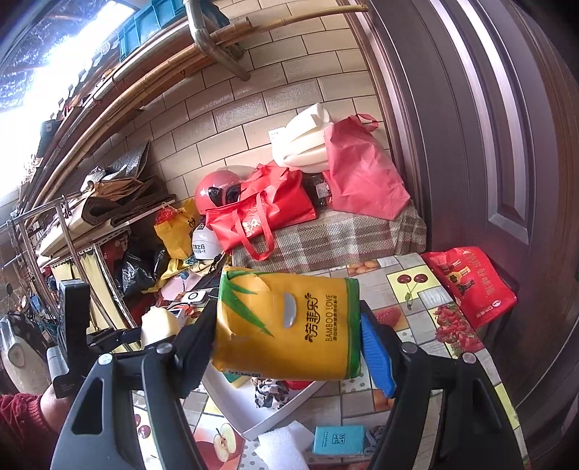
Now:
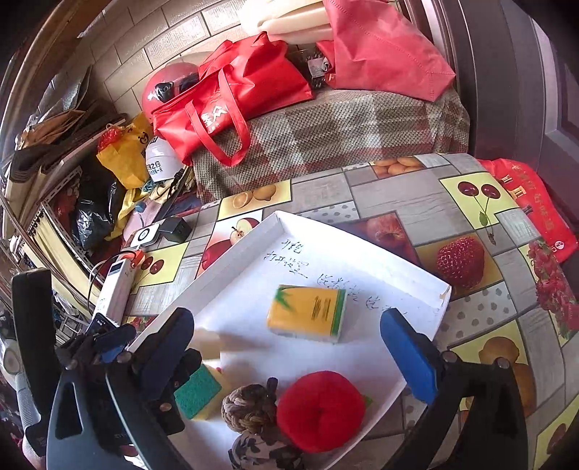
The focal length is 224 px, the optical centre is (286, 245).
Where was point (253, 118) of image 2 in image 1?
[276, 229]
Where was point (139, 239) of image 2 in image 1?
[189, 298]
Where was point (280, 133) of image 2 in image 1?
[293, 242]
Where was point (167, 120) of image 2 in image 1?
[217, 218]
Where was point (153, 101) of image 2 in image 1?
[205, 198]
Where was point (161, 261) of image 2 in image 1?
hidden
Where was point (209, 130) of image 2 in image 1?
[247, 234]
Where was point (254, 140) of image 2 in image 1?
[276, 245]
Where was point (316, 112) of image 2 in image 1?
[317, 230]
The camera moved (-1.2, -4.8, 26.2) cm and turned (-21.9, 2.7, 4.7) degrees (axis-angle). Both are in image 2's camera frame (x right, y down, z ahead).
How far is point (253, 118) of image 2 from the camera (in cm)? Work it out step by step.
Match in image 1: (276, 229)
Lens distortion: too large to triangulate
Depth by eye ≈ 45.0 cm
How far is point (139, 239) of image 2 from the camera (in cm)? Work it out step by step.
Match in image 1: (189, 298)
Lens distortion: too large to triangulate
Depth by eye ≈ 45.2 cm
